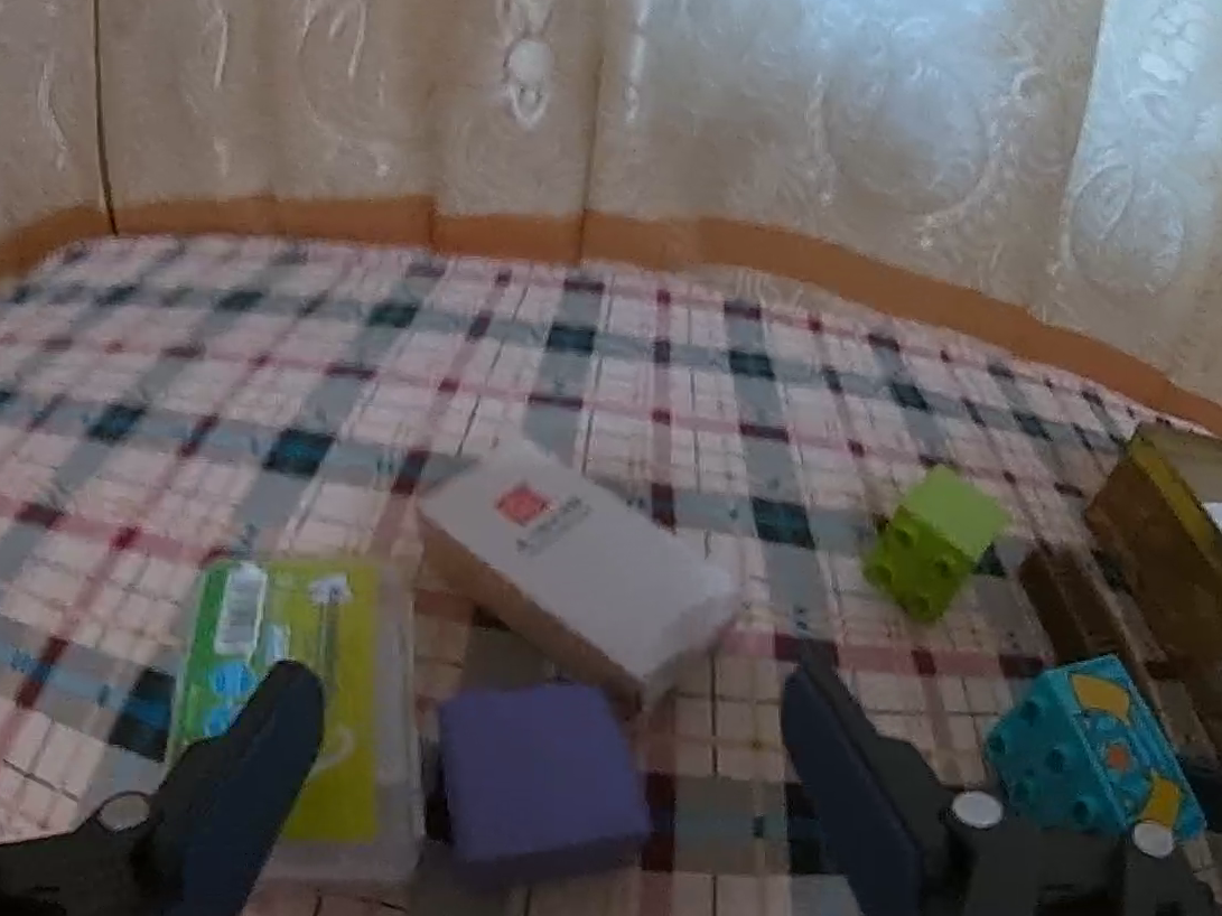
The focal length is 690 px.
the white carton depth from viewpoint (m):
0.163
Euclidean the white carton at pixel (571, 576)–the plaid cloth at pixel (123, 419) (m):
0.193
camera range to the blue brick (m):
0.119
camera-to-green label distance (m):
0.125
true width of the white carton (m):
0.044
farther from camera (the purple block vs the plaid cloth):
plaid cloth
